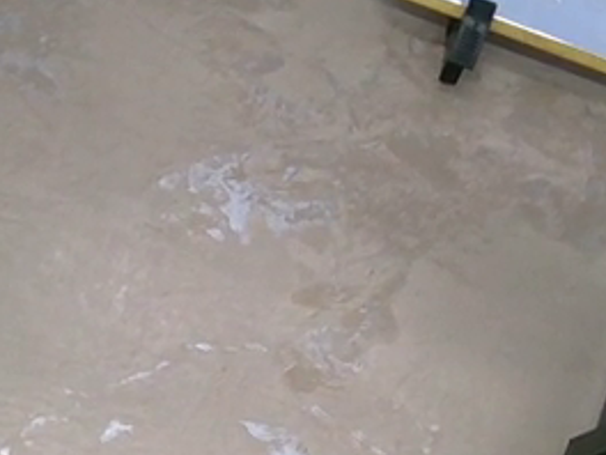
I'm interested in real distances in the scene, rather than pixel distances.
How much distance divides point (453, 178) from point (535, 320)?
0.077 metres

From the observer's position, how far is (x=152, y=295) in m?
0.383

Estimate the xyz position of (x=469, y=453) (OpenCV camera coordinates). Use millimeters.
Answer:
(70, 96, 379)

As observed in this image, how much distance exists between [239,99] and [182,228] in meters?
0.073

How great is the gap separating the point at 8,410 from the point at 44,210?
0.299ft

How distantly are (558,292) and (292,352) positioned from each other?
129 millimetres

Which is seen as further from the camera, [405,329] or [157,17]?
[157,17]

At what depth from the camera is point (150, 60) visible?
0.432m

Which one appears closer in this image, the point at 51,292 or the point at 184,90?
the point at 51,292

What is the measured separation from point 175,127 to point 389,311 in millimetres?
129

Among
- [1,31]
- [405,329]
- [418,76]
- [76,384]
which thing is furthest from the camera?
[418,76]

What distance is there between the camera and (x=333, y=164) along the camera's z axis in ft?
1.397

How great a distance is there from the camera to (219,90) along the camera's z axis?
0.431 meters

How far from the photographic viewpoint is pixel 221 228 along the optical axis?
40.2 centimetres

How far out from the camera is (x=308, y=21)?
0.457 meters

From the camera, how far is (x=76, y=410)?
35.5 cm

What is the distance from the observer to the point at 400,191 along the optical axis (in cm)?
42.6

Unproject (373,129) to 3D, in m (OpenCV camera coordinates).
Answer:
(0.032, -0.045, 0.437)

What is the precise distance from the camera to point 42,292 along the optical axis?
0.374 m

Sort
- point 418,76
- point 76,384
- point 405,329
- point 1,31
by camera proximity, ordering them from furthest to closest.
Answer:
point 418,76
point 1,31
point 405,329
point 76,384

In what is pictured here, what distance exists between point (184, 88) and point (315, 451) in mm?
180

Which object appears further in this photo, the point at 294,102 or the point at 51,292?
the point at 294,102

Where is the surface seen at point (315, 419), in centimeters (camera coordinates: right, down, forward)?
(0.5, 8.1, 37.3)
